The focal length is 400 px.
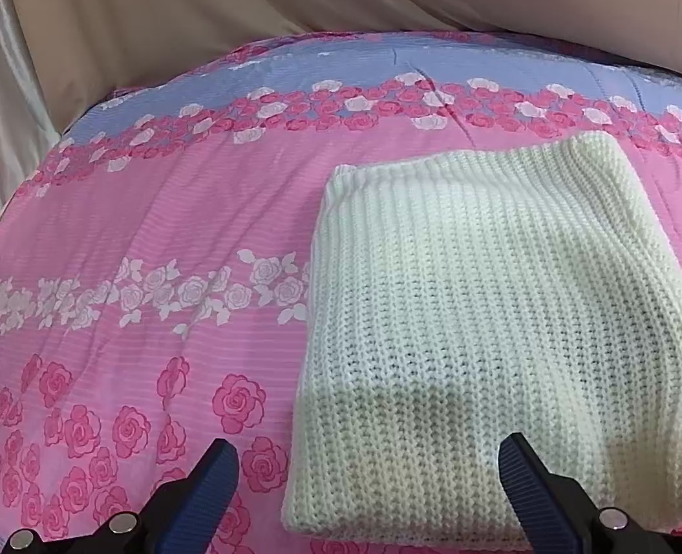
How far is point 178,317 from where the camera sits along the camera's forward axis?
0.277m

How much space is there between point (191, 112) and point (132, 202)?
0.181 meters

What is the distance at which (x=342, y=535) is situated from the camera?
147mm

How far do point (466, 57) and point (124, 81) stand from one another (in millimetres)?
644

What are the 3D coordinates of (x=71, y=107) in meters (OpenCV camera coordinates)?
(-0.508, -0.339, 0.577)

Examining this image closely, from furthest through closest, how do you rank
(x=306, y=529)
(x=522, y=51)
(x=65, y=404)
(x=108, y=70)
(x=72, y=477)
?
1. (x=108, y=70)
2. (x=522, y=51)
3. (x=65, y=404)
4. (x=72, y=477)
5. (x=306, y=529)

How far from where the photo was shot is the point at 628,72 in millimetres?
440

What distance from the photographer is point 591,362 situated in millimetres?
154

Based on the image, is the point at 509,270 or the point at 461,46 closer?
the point at 509,270

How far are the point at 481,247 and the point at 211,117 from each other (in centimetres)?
40.6

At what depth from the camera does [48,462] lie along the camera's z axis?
0.709 feet

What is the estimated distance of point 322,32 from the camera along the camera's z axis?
63.1 cm

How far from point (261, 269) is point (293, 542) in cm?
18.8

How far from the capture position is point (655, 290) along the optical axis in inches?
5.70

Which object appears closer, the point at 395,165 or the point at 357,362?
the point at 357,362

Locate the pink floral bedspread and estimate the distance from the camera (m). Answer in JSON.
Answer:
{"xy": [122, 274], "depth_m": 0.303}

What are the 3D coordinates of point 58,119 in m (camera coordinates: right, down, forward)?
(-0.536, -0.319, 0.574)

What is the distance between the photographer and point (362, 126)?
0.392 m
